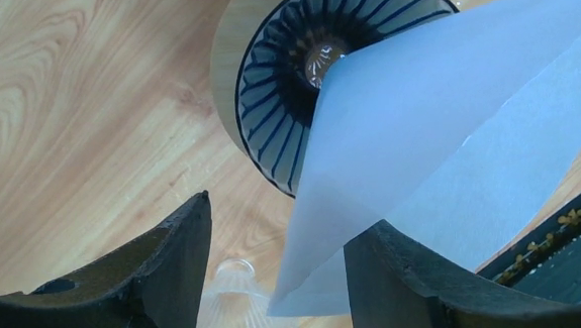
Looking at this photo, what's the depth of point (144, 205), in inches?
Approximately 13.6 in.
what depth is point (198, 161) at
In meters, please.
Roughly 0.336 m.
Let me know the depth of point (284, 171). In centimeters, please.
18.1 cm or so.
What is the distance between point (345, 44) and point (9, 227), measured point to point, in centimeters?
roughly 30.2 cm
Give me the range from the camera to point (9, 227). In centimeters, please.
The depth is 34.1 cm.
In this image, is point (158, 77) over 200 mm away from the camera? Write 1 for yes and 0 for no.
1
